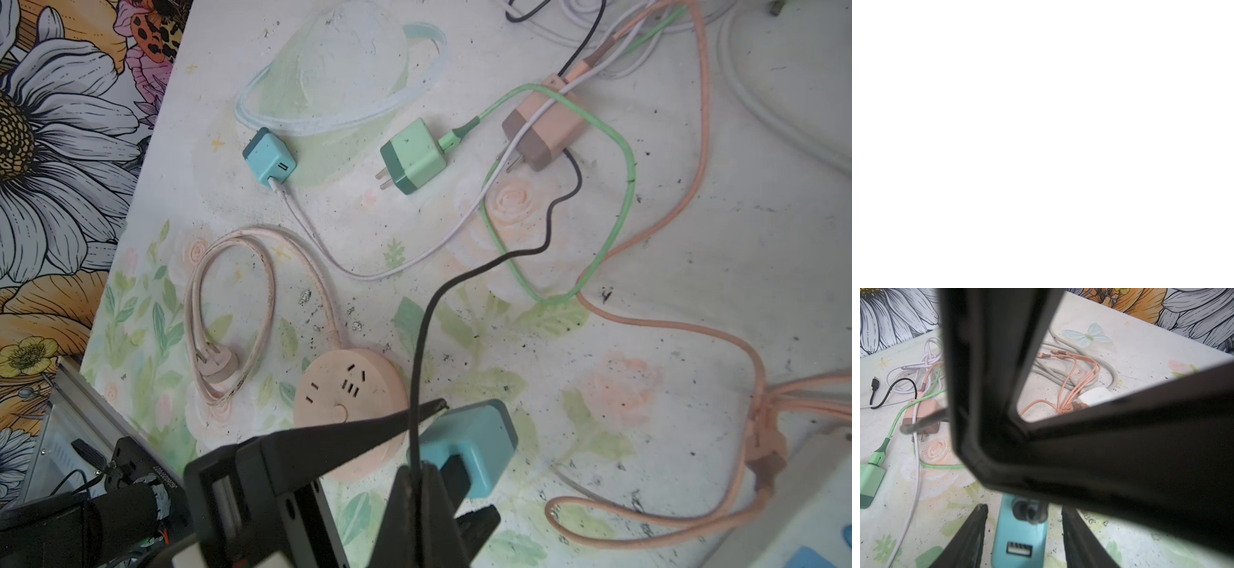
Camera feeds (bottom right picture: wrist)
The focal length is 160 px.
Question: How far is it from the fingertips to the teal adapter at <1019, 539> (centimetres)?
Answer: 2 centimetres

